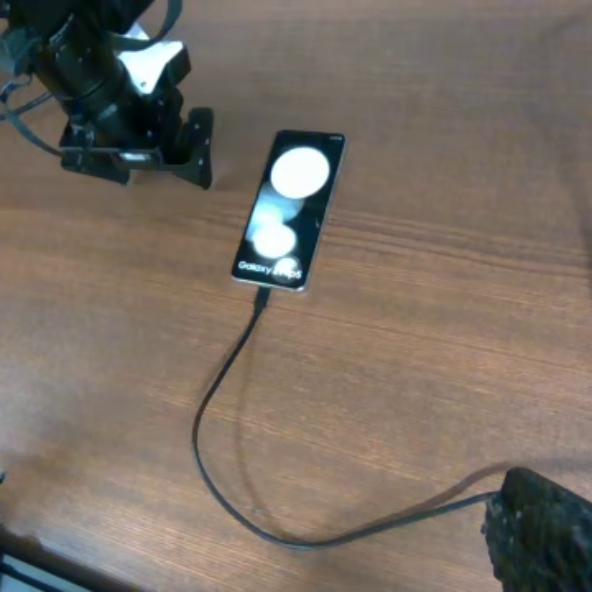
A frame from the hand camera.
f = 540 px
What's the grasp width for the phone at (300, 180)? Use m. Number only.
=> 0.068
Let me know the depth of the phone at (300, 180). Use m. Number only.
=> 0.506
